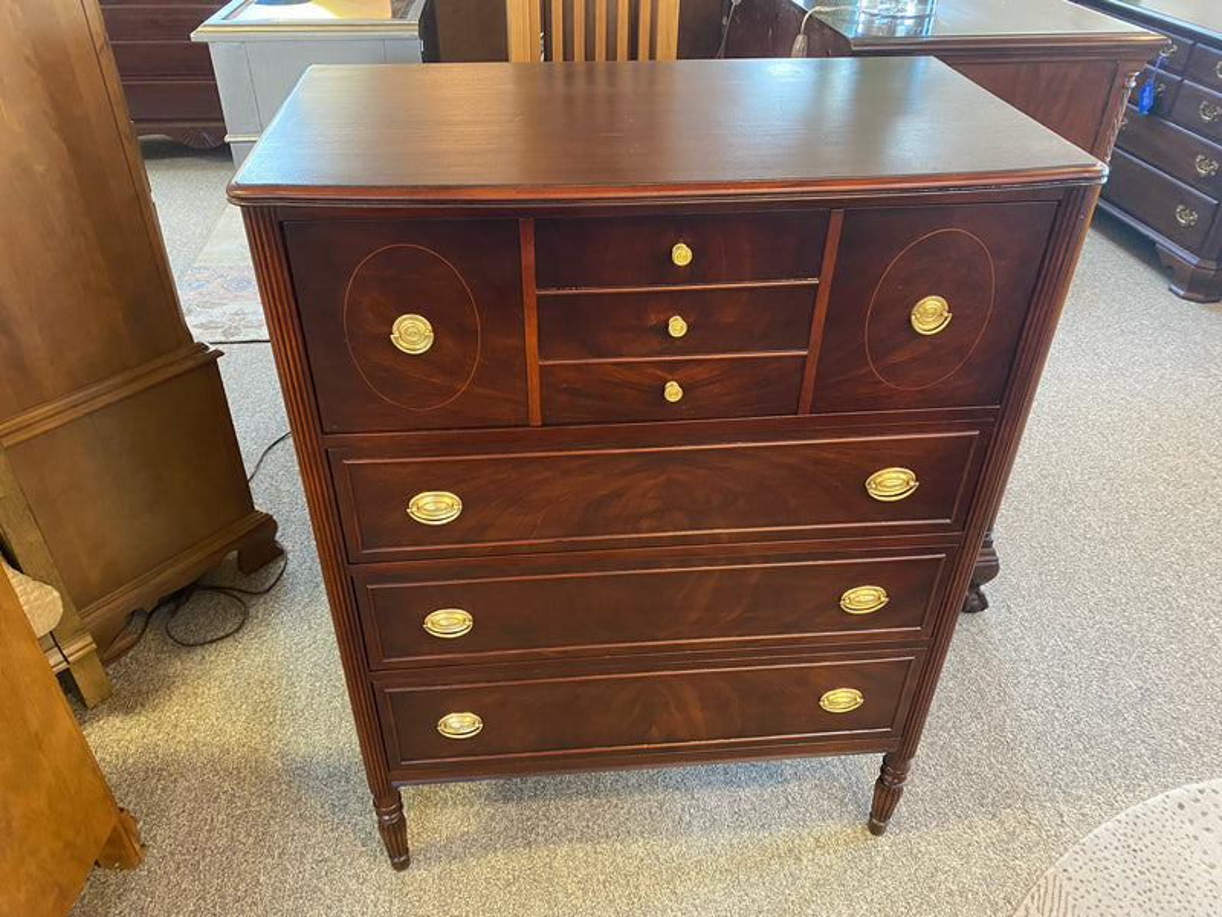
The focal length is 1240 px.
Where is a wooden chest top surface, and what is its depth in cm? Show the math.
Location: (645, 132)
Edges: (254, 150), (1091, 156)
Size in the image = sqrt((1091 - 254)**2 + (156 - 150)**2) = 837 px
Actual size ~ 92.3 cm
Distance = focal length * actual size / size in the image = 1240 * 92.3 / 837 = 136.7 cm
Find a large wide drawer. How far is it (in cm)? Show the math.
Location: (651, 492)
Edges: (344, 506), (972, 479)
Size in the image = sqrt((972 - 344)**2 + (506 - 479)**2) = 629 px
Actual size ~ 73.2 cm
Distance = focal length * actual size / size in the image = 1240 * 73.2 / 629 = 144.3 cm
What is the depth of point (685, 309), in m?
1.324
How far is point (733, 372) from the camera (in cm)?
136.5
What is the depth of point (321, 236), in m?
1.246
